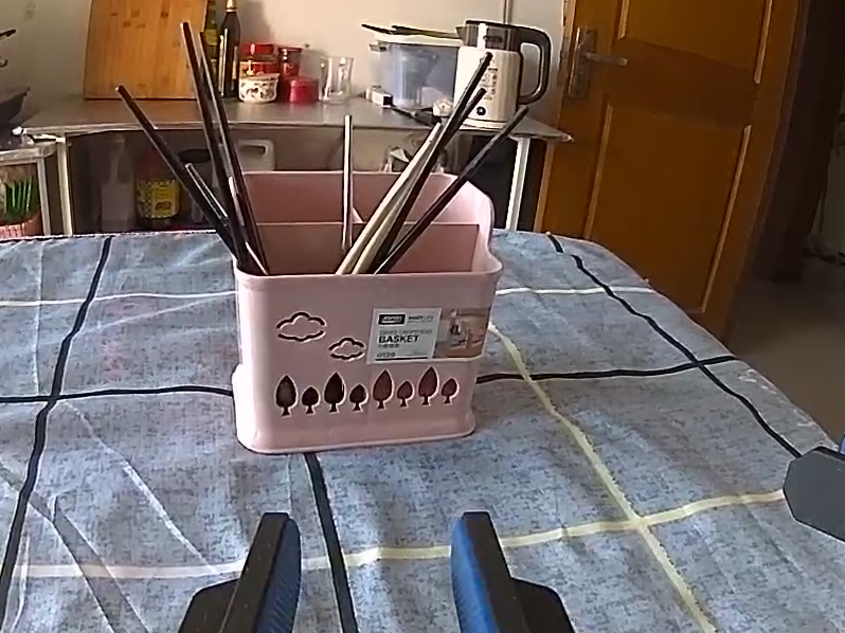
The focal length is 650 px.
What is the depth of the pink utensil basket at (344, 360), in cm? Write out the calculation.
True span ~ 14.0 cm
Edge pixels: (237, 310), (489, 317)
Span in the image = sqrt((489 - 237)**2 + (317 - 310)**2) = 252 px
Depth = focal length * true span / span in the image = 650 * 14.0 / 252 = 36.1 cm
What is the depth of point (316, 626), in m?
0.269
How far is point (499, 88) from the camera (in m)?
1.308
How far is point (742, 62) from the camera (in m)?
1.485
